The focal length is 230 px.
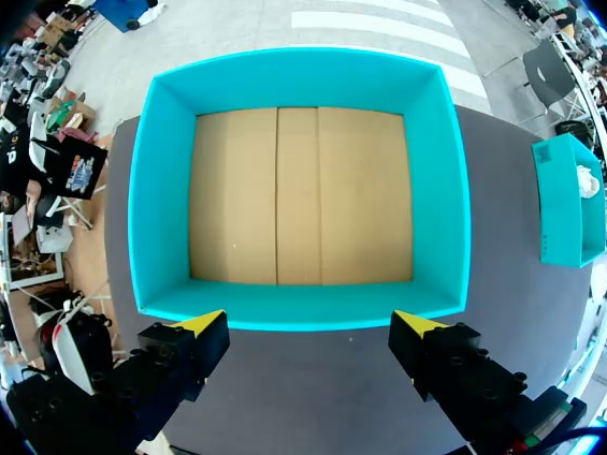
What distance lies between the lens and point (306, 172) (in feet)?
1.088

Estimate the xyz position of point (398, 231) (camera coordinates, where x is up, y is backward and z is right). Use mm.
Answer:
(-6, -330, 146)

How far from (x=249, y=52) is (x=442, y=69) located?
23.8cm

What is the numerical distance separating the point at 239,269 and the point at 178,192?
151 millimetres

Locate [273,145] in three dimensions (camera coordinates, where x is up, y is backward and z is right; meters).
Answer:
(0.126, -0.331, -0.047)

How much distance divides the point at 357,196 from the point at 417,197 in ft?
0.307

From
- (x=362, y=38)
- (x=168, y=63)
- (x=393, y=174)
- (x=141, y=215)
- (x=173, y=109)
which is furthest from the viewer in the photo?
(x=362, y=38)

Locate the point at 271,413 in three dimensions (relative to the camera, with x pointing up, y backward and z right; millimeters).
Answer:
(-372, -338, -68)

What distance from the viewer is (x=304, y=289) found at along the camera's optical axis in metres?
0.309

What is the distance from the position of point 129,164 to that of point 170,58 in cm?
118.8

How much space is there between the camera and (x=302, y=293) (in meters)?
0.290

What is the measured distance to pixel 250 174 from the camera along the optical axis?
333 mm

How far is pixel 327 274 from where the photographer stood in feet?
1.083

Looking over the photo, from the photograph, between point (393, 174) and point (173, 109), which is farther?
point (393, 174)

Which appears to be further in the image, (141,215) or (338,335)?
(338,335)

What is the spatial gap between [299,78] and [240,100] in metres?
0.103

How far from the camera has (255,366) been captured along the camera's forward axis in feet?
1.111

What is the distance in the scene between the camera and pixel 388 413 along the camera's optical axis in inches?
13.15

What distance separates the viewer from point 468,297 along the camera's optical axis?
1.090 feet

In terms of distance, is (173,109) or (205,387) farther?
(205,387)

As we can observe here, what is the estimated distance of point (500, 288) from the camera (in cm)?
33.0

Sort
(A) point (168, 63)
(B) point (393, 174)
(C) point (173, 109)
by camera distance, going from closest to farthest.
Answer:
(C) point (173, 109)
(B) point (393, 174)
(A) point (168, 63)

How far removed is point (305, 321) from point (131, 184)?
0.793 ft
